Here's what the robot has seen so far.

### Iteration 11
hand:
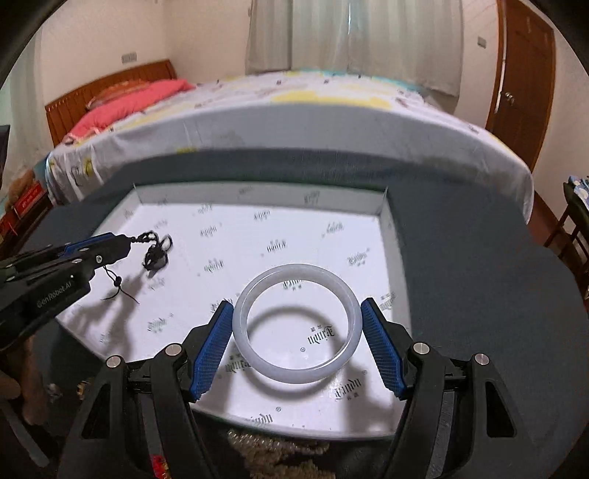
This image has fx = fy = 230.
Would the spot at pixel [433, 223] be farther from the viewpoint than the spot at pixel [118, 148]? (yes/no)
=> no

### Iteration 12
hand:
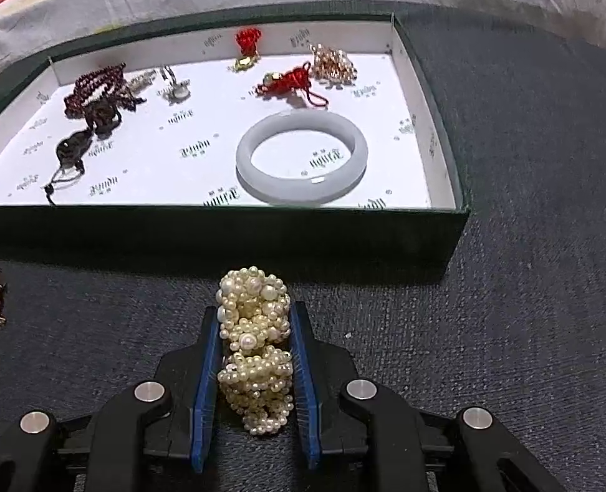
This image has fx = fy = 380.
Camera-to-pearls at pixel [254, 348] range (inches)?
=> 4.1 inches
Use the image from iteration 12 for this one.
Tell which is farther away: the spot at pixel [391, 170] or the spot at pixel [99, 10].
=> the spot at pixel [99, 10]
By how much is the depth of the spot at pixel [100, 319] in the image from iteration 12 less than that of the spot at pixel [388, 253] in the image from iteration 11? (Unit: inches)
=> 1.4 inches
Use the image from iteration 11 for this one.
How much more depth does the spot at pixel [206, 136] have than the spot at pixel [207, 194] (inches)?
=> 7.1 inches
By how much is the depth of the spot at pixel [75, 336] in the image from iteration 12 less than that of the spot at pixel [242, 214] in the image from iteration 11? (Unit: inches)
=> 3.6 inches
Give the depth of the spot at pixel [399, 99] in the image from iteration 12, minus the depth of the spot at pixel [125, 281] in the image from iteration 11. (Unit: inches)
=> 2.2 inches
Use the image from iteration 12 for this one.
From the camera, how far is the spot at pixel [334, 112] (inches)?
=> 8.8 inches
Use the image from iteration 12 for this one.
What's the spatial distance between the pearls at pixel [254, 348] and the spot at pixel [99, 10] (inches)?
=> 23.7 inches
